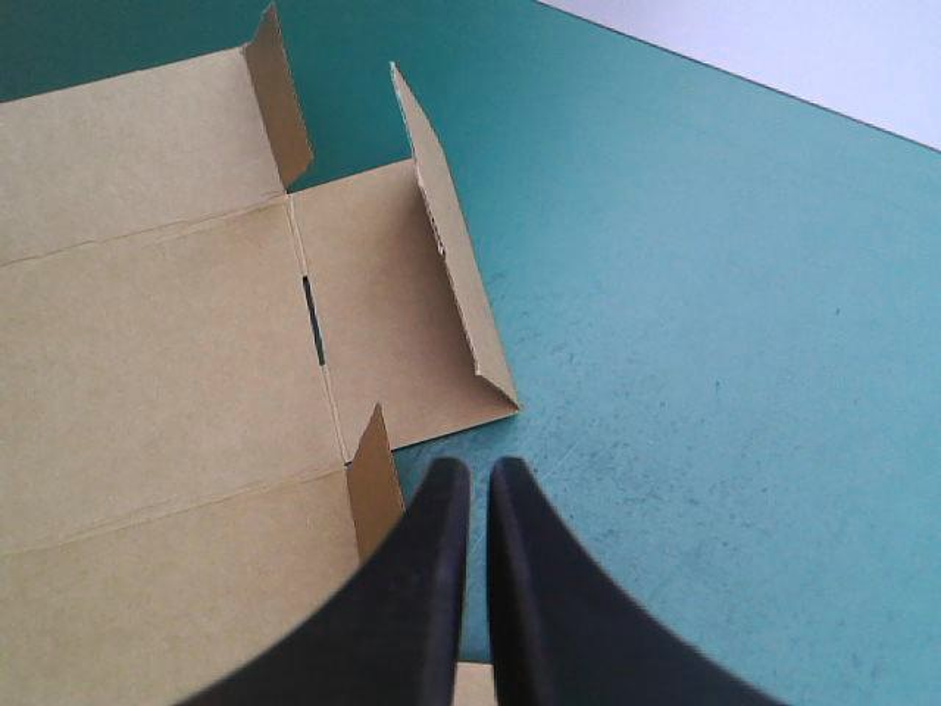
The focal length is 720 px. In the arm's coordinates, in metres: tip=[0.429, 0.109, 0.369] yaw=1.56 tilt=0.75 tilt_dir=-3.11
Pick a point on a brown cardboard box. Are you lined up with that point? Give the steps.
Brown cardboard box: at (184, 511)
Where the gripper would land if lowered straight down: (485, 583)
Offset right in the image ≈ -0.167 m
Offset up in the image ≈ 0.035 m
Image right, in the arm's axes = (cos(yaw), sin(yaw)) = (cos(1.56), sin(1.56)) = (0.011, 1.000)
Image up, in the arm's axes = (-sin(yaw), cos(yaw)) = (-1.000, 0.011)
Move = offset right × image right + offset up × image up = -0.167 × (0.011, 1.000) + 0.035 × (-1.000, 0.011) = (-0.037, -0.167) m
New position = tip + move = (0.429, 0.109) + (-0.037, -0.167) = (0.392, -0.058) m
Length of the move = √((-0.037)² + (-0.167)²) = 0.171 m
Lined up (within 0.02 m)? 0.171 ≥ 0.02, so no
